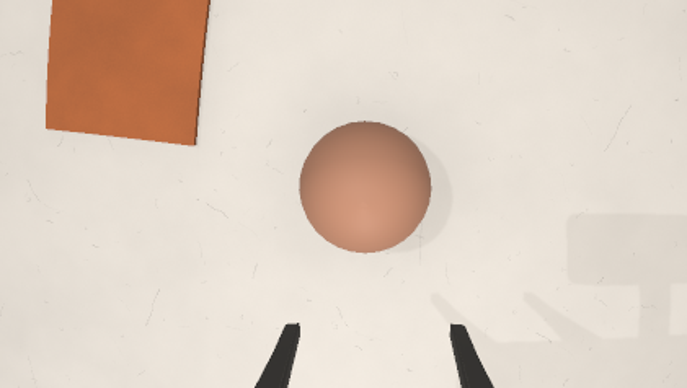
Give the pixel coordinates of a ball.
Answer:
(364, 186)

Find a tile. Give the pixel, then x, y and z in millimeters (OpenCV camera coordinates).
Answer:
(128,51), at (-105, -70, 263)

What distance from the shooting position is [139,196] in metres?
0.287

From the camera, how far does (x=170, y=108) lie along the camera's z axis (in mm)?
270

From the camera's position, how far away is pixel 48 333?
1.032 feet

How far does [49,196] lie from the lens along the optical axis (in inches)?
11.43

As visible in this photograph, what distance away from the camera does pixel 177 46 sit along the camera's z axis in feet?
0.858

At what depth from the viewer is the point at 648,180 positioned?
26.7 centimetres
